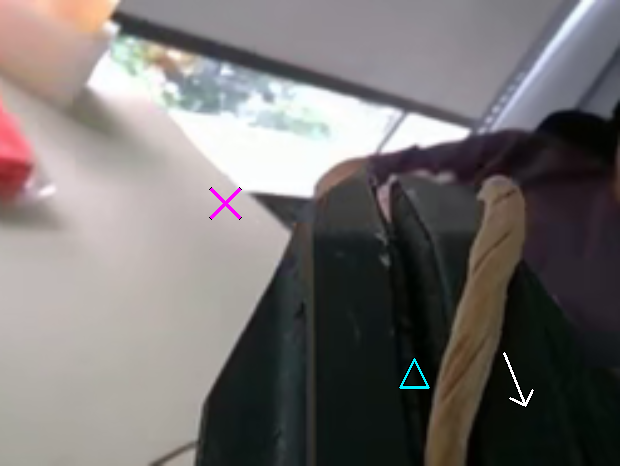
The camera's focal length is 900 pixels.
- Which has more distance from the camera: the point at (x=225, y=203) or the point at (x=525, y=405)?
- As for the point at (x=525, y=405) and the point at (x=225, y=203), the farther away is the point at (x=225, y=203).
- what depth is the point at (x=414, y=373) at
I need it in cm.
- The point at (x=414, y=373) lies at roughly 6.7 cm from the camera.
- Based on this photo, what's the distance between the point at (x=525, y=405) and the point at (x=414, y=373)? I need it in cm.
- The estimated distance from the point at (x=414, y=373) to the point at (x=525, y=405) is 0.8 cm.
